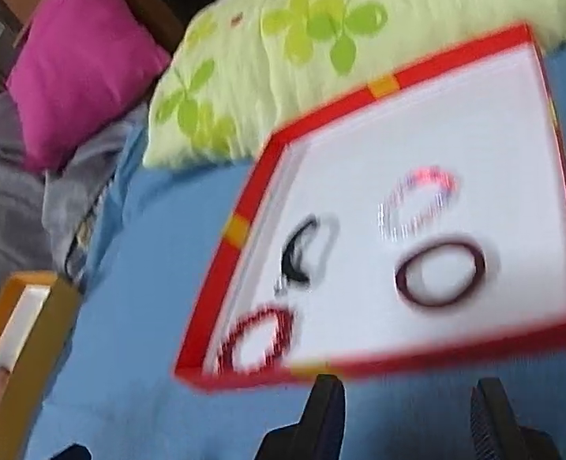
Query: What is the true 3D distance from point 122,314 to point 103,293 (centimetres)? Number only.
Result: 10.6
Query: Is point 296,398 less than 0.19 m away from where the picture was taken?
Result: no
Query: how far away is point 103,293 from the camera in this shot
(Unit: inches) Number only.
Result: 24.4
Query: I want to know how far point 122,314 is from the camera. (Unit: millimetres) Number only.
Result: 533
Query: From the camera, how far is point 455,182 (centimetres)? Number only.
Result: 29.3
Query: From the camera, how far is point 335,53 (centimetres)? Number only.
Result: 44.2
